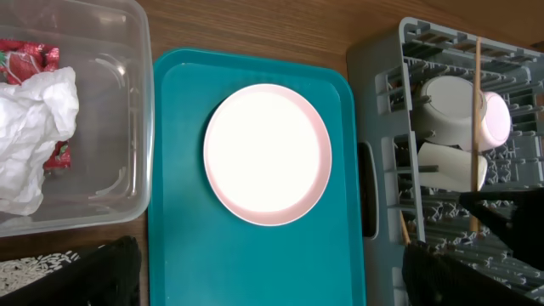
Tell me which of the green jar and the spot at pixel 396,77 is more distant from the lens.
Green jar not found.
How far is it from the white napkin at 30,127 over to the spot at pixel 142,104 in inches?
About 3.8 inches.
